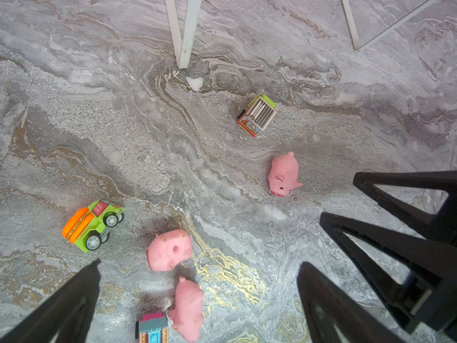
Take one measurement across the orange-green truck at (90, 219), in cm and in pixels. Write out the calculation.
True span ~ 3.5 cm
Edges: (78, 210), (109, 234)
Span in pixels = sqrt((109 - 78)**2 + (234 - 210)**2) = 39 px
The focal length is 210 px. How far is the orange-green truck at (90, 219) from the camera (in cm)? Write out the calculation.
Distance = focal length * true span / span in pixels = 210 * 3.5 / 39 = 18.8 cm
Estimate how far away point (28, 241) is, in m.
0.20
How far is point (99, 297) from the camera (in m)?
0.20
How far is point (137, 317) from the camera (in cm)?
20.7
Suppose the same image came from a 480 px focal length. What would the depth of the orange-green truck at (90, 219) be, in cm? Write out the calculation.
Distance = focal length * true span / span in pixels = 480 * 3.5 / 39 = 43.1 cm
